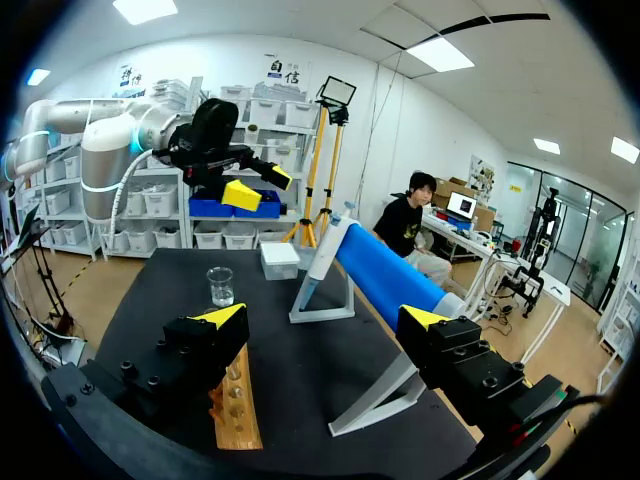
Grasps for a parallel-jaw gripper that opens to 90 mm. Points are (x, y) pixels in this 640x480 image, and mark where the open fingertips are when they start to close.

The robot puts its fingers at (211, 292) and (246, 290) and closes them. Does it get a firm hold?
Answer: No

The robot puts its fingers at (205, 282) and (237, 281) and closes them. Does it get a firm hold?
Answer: Yes

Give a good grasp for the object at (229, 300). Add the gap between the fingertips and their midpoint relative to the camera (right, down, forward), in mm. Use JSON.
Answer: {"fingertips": [[204, 285], [237, 282]], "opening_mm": 85, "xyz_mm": [-253, 122, 464]}

